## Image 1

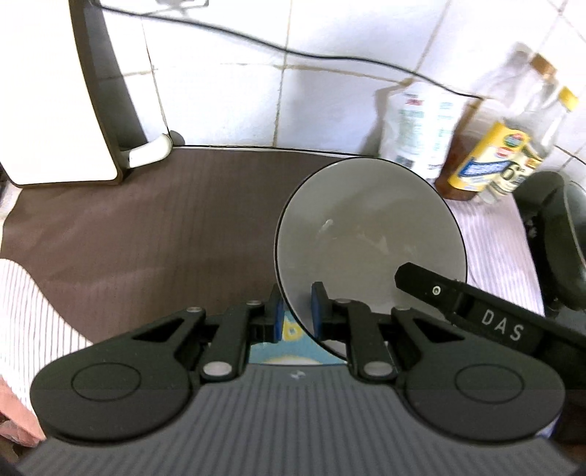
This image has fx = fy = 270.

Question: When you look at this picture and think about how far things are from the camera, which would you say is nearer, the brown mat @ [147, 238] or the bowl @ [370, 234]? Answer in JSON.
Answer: {"result": "bowl"}

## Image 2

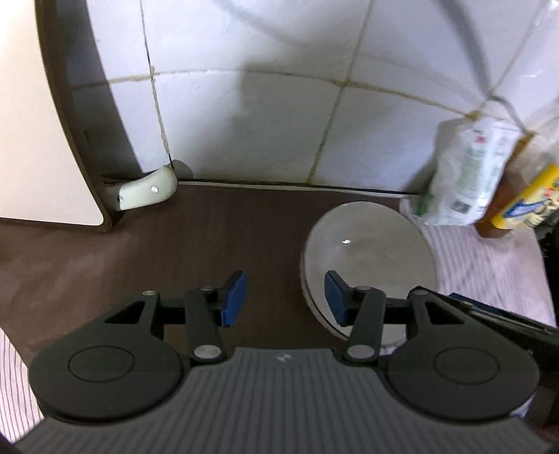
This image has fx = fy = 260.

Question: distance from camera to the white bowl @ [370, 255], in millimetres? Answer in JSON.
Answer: {"result_mm": 204}

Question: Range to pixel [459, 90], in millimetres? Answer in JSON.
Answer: {"result_mm": 160}

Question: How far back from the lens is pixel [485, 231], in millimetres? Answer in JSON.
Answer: {"result_mm": 280}

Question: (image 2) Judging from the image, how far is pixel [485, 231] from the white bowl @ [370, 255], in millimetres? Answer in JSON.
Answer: {"result_mm": 222}

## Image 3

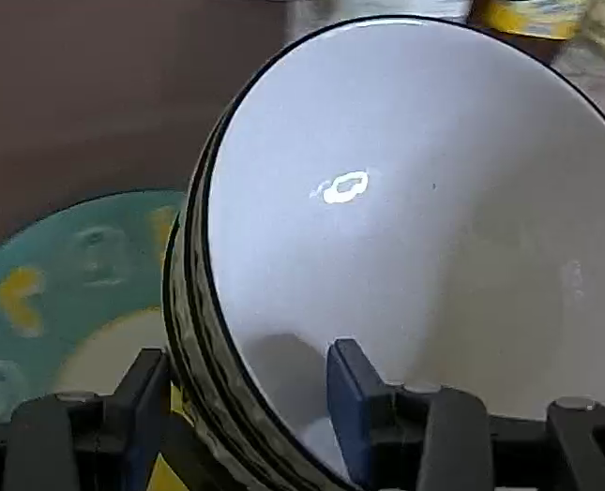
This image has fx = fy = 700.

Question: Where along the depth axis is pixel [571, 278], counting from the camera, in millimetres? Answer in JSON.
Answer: {"result_mm": 200}

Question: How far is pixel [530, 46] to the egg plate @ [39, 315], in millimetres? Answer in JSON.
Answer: {"result_mm": 388}

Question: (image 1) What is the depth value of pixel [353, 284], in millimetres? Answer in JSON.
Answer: {"result_mm": 190}

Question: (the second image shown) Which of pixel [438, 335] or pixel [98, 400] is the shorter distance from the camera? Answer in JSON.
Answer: {"result": "pixel [98, 400]"}

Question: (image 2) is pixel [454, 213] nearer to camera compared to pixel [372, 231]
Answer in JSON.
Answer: {"result": false}

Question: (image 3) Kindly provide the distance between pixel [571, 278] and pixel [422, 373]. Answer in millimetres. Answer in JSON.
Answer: {"result_mm": 53}

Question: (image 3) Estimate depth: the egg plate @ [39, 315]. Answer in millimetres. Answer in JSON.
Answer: {"result_mm": 257}

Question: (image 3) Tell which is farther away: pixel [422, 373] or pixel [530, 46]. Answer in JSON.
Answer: {"result": "pixel [530, 46]"}

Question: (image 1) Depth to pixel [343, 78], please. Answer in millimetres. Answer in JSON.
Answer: {"result_mm": 257}

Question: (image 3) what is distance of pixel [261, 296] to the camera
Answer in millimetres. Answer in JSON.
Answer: {"result_mm": 181}

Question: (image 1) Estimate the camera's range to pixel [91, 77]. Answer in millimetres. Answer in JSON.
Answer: {"result_mm": 185}

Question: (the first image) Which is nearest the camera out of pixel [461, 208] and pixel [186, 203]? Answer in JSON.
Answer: {"result": "pixel [186, 203]"}

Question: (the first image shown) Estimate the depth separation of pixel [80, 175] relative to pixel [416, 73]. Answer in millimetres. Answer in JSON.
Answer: {"result_mm": 45}

